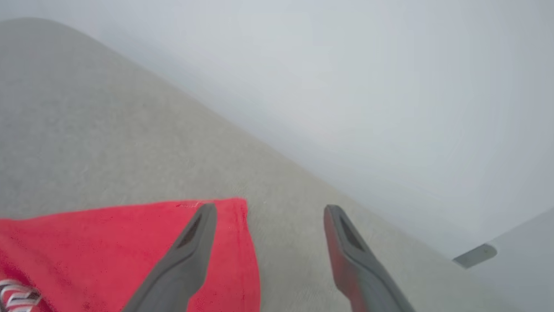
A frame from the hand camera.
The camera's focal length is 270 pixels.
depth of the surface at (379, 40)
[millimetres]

391 mm.

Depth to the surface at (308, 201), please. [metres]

0.361 m.

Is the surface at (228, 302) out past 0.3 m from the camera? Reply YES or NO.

NO.

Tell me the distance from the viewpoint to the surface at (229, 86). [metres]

0.556 m.

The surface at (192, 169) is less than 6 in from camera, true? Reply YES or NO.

NO.

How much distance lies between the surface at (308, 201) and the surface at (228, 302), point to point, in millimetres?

160 mm.

